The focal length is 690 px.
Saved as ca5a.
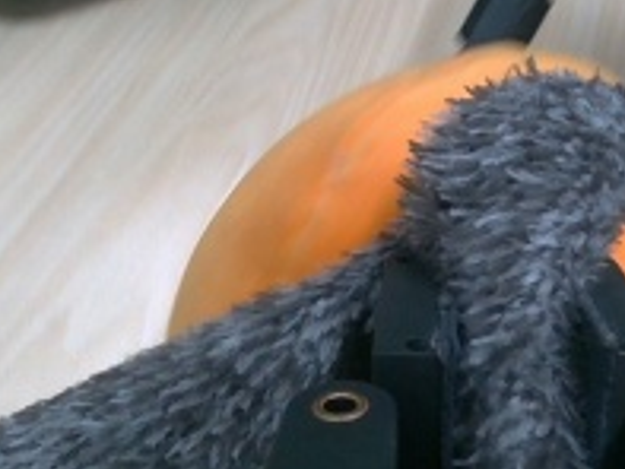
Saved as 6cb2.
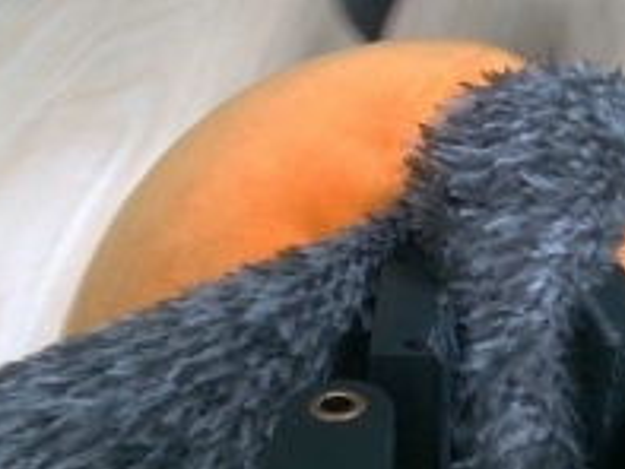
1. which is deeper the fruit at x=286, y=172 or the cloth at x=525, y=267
The more distant is the fruit.
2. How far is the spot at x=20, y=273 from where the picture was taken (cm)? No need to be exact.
I'd say 22 cm.
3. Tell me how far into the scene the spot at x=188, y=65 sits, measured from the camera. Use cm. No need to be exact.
Close to 27 cm.
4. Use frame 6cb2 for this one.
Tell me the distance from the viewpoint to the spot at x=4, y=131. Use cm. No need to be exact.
It's about 25 cm away.
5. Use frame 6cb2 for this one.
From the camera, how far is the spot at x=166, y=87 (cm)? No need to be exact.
It's roughly 26 cm from the lens.
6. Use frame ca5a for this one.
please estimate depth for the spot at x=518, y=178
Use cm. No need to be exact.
The spot at x=518, y=178 sits about 9 cm away.
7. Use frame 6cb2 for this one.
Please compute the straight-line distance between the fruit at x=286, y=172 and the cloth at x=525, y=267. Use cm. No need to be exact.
Around 5 cm, point to point.
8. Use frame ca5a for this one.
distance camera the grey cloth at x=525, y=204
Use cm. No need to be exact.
9 cm, roughly.
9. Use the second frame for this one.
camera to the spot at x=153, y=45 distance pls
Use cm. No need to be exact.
The camera is 28 cm from the spot at x=153, y=45.
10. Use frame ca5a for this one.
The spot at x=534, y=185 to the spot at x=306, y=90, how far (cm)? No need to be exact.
22 cm or so.
